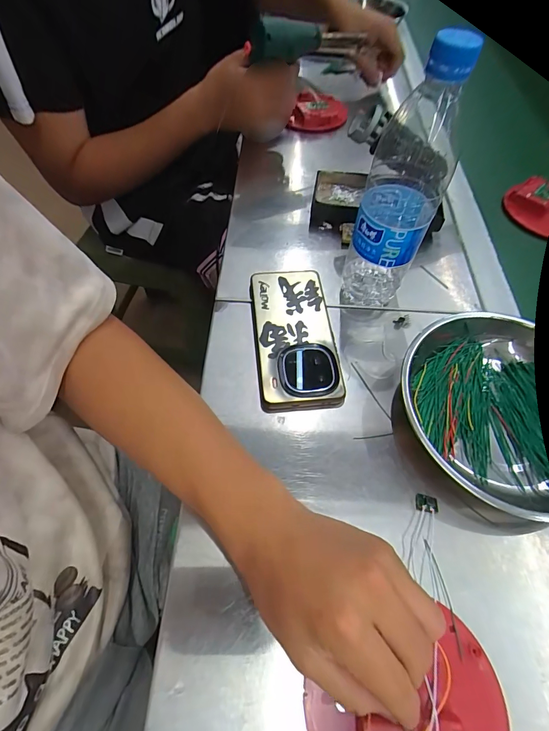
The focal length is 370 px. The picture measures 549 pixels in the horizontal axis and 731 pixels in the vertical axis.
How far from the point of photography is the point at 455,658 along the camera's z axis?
0.240 m

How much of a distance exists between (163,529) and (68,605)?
10.8 centimetres

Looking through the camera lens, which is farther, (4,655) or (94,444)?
(94,444)

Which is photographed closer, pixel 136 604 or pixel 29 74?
pixel 136 604

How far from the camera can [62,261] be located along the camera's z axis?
0.268 meters

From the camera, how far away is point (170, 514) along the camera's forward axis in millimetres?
407

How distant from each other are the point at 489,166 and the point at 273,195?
336 millimetres

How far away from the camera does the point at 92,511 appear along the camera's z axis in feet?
1.150

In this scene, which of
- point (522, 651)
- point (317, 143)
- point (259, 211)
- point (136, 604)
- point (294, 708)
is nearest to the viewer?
point (522, 651)

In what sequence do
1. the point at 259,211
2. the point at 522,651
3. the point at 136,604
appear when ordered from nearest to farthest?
1. the point at 522,651
2. the point at 136,604
3. the point at 259,211

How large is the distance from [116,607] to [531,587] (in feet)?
1.140

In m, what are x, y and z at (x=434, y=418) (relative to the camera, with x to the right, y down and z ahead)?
(0.145, 0.048, 0.333)

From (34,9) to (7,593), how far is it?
0.741 meters

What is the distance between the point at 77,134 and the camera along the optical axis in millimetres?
577

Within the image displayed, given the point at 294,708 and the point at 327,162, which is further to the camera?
the point at 327,162

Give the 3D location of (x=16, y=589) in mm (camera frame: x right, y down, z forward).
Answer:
(-162, 140, 229)

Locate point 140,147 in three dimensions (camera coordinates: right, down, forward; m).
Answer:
(-0.224, -0.366, 0.614)

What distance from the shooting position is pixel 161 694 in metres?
0.468

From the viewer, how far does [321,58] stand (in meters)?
0.695

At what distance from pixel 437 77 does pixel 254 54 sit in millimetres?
369

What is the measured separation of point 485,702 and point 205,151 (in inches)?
29.63

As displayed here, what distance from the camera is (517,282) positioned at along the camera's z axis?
2.188 ft

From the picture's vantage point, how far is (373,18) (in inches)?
31.36
